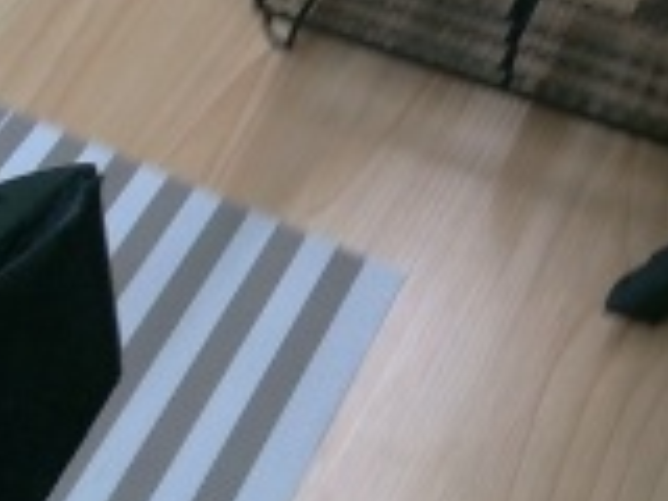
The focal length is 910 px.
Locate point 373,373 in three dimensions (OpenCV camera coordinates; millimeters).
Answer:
(13, 39, 291)

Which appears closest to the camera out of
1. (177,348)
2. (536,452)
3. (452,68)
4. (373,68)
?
(536,452)

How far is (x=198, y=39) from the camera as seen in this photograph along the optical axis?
0.361m

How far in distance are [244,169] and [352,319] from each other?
2.80 inches

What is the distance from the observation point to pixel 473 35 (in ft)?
1.129

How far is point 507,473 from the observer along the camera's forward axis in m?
0.272

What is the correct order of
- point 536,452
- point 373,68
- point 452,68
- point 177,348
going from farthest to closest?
point 373,68
point 452,68
point 177,348
point 536,452

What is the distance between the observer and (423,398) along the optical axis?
0.285 metres

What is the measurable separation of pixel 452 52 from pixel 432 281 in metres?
0.095

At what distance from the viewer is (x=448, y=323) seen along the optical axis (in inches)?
11.69

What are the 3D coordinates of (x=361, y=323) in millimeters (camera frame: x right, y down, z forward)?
(10, 24, 299)

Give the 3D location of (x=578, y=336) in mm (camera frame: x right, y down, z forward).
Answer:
(80, 28, 291)

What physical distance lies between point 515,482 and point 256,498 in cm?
7.7

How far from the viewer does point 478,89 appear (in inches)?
13.32

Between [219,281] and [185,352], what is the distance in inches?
1.04

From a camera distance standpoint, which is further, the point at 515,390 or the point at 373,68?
the point at 373,68

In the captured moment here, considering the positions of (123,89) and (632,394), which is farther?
(123,89)

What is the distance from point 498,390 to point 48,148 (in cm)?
18.4

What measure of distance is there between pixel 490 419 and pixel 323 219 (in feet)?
0.297

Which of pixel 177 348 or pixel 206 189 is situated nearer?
pixel 177 348

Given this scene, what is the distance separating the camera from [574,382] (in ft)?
0.931

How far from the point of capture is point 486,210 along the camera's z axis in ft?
1.033

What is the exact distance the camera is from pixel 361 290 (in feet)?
0.999
